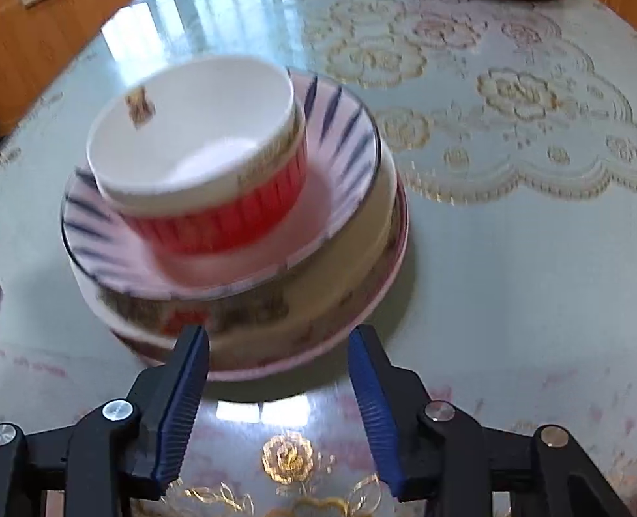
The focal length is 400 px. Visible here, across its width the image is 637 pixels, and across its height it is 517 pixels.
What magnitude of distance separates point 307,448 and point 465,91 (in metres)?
0.33

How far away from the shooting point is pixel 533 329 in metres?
0.20

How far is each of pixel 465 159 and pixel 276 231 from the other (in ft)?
0.53

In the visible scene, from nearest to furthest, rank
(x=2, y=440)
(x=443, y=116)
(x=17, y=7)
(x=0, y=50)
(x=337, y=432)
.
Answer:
(x=2, y=440) < (x=337, y=432) < (x=443, y=116) < (x=17, y=7) < (x=0, y=50)

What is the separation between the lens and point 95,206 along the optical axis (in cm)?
23.0

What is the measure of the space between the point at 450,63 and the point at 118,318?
38.8 centimetres

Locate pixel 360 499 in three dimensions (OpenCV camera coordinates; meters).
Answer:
(0.022, 0.112, 0.160)

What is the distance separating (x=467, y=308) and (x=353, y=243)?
8.1 cm

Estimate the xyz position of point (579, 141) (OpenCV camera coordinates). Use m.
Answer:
(0.235, -0.097, 0.289)

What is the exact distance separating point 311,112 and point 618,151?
11.22 inches

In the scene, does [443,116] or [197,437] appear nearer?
[197,437]

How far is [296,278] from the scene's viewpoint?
0.17 meters

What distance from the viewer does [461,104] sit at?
0.33 metres

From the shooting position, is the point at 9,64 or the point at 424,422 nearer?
the point at 424,422

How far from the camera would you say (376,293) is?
7.89 inches

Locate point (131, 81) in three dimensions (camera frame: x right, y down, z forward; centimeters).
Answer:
(-22.7, -21.5, 41.5)

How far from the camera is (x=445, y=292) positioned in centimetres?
22.0

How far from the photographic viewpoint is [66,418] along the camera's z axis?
18.9 cm

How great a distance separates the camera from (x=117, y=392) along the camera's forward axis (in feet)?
0.65

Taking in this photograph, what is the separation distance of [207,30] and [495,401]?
550mm

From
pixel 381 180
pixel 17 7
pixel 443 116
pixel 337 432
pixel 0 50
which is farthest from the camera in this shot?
pixel 0 50

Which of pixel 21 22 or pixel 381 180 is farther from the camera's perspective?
pixel 21 22

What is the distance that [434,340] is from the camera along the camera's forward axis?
0.20 meters
